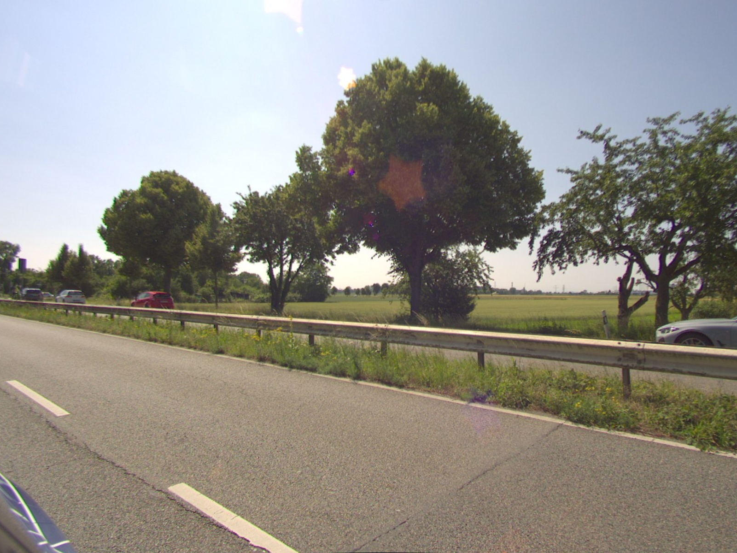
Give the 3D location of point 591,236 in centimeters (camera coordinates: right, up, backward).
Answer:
(860, 150, -1739)

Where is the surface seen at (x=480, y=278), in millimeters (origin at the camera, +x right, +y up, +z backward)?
(9407, -154, -38204)

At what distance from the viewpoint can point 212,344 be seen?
10.4 m

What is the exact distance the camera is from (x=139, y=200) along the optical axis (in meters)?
50.3

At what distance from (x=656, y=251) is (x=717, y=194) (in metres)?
2.68

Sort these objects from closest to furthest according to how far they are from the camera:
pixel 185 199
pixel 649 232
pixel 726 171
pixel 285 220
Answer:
pixel 726 171
pixel 649 232
pixel 285 220
pixel 185 199

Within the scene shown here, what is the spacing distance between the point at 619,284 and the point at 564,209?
10.1 m

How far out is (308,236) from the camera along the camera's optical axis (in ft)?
102

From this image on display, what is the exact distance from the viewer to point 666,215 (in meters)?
15.0

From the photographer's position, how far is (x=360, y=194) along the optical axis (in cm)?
2277

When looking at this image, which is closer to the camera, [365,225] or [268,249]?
[365,225]

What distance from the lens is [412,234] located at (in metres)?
24.4

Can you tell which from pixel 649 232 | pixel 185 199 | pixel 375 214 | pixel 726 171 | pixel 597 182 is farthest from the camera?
pixel 185 199

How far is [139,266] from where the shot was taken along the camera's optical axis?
62.2 metres

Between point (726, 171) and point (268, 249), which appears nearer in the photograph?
point (726, 171)

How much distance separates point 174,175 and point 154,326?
4448 centimetres

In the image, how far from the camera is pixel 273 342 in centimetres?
933

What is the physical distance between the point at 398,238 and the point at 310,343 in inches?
707

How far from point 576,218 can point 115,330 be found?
1644 centimetres

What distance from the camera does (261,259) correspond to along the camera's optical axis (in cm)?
3351

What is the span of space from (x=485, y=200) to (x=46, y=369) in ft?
60.5

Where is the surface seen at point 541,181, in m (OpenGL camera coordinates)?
(9.20, 4.91, -24.10)

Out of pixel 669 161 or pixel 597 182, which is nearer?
pixel 669 161
